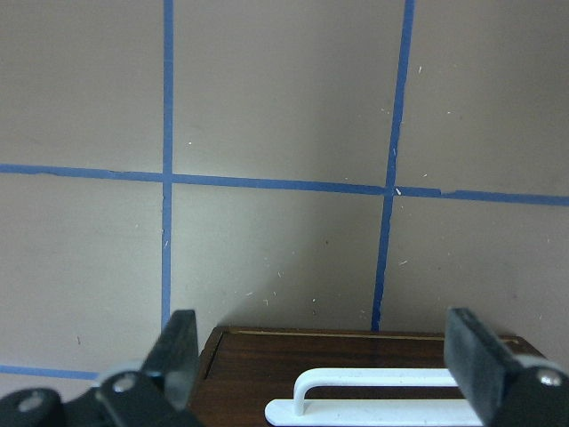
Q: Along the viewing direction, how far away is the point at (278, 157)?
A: Estimated at 17.4 inches.
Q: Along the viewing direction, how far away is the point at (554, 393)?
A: Estimated at 3.5 inches.
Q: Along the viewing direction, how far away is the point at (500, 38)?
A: Estimated at 16.4 inches.
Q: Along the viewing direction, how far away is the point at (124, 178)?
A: Estimated at 17.8 inches.
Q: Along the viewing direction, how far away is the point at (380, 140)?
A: Estimated at 17.2 inches.
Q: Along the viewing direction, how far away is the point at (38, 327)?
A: Estimated at 19.0 inches.
